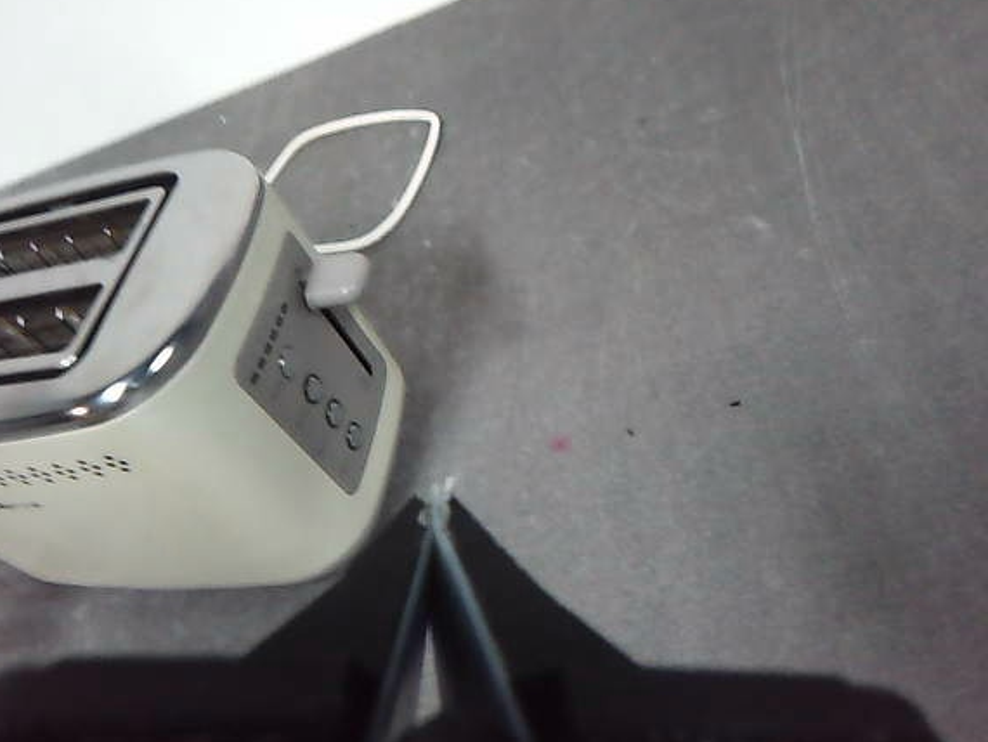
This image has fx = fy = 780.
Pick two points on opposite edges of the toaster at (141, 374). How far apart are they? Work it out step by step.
Real span ≈ 21.8 cm
Endpoints: (141, 165), (141, 586)
Span in pixels = 586 - 165 = 421 px
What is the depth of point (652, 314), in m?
0.437
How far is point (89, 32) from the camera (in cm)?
74.9
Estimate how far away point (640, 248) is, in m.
0.470
